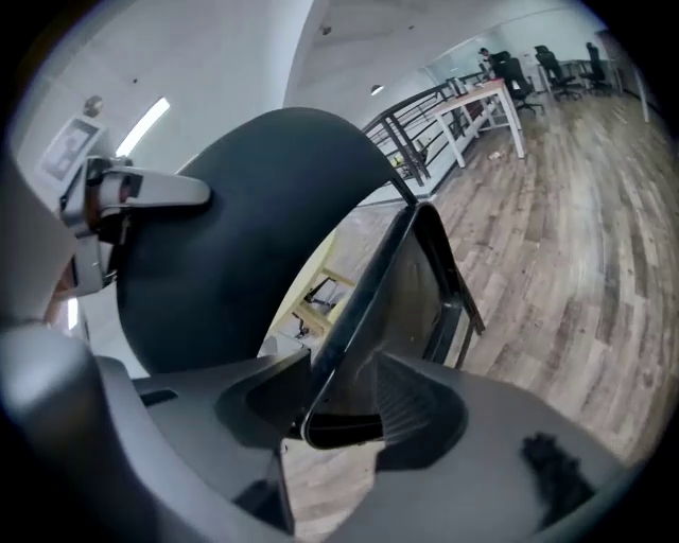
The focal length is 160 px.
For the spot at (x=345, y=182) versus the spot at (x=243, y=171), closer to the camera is the spot at (x=243, y=171).
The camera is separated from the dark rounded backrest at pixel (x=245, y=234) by 15 cm.
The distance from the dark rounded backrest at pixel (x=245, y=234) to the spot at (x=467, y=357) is 88 cm.
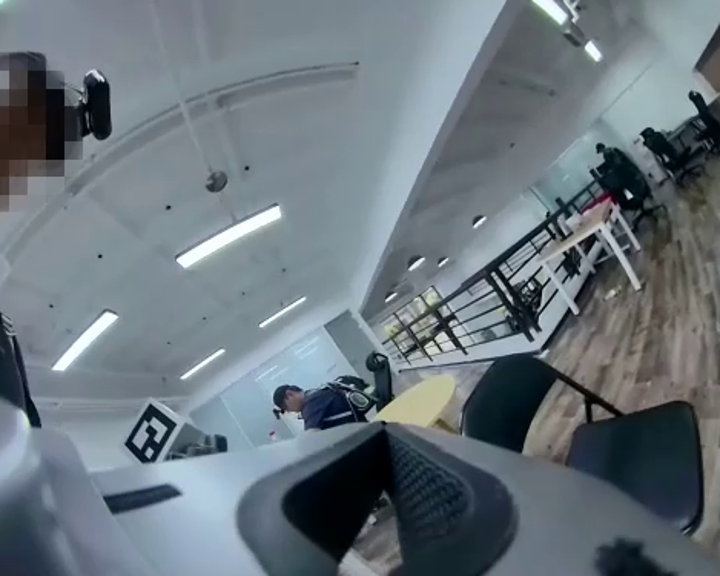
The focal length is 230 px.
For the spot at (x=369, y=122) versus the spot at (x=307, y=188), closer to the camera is the spot at (x=369, y=122).
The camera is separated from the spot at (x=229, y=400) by 519 cm.
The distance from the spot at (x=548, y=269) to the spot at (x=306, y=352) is 544 cm.
